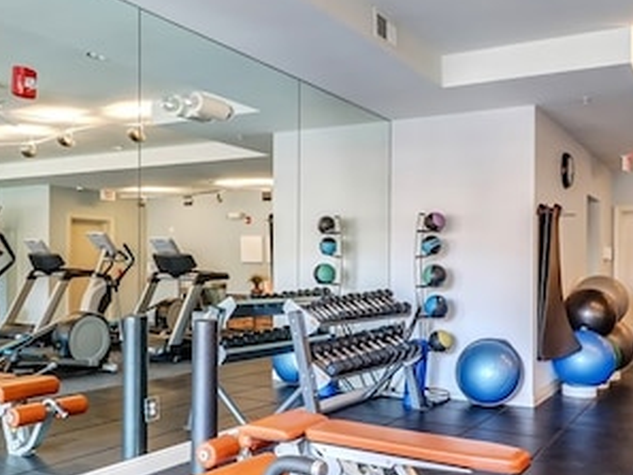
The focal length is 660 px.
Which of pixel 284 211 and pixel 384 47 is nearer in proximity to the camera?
pixel 384 47

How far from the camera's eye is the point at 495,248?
584 cm

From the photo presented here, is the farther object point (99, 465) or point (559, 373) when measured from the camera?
point (559, 373)

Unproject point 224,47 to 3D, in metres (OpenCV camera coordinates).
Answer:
(-0.59, -1.24, 4.60)

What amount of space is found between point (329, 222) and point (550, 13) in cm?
262

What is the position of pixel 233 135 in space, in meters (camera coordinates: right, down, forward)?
(-0.65, -0.81, 5.51)

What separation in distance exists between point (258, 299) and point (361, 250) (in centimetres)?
176

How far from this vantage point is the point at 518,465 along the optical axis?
2.41 m

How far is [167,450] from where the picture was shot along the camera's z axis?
169 inches

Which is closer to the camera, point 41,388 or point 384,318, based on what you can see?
point 41,388

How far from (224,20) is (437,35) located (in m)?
1.63

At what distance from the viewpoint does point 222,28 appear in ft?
13.9

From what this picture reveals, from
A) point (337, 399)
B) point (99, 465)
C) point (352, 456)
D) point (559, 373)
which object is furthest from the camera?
point (559, 373)

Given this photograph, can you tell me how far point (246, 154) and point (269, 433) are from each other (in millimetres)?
3211

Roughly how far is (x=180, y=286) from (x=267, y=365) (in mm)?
1780

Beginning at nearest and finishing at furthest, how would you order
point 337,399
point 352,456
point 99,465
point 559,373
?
point 352,456 → point 99,465 → point 337,399 → point 559,373

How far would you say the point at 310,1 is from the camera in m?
3.76

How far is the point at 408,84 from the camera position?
5223 mm

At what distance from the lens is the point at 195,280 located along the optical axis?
200 inches

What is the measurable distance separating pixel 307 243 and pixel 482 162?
1.74 m

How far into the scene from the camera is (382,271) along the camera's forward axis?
6397 millimetres

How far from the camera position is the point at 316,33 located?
4.22m

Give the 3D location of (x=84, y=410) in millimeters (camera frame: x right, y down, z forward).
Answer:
(-1462, 1110, 4315)
